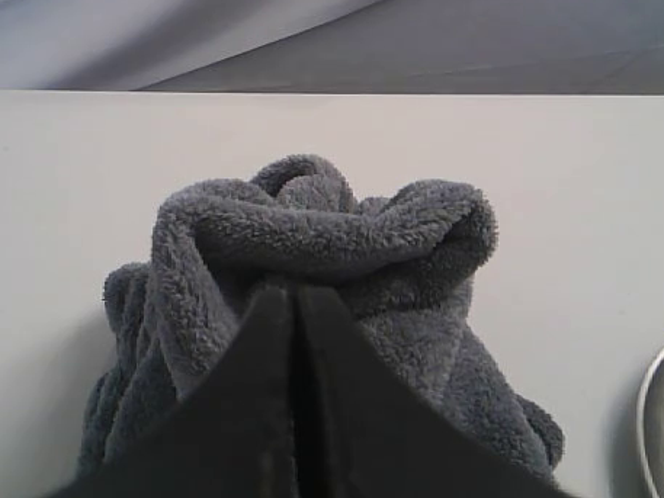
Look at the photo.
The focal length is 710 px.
<question>Let me know the depth of the towel near (320, 227). Answer in metres. Format: JSON</question>
<answer>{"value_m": 0.269}</answer>
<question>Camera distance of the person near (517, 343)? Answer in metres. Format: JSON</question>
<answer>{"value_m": null}</answer>
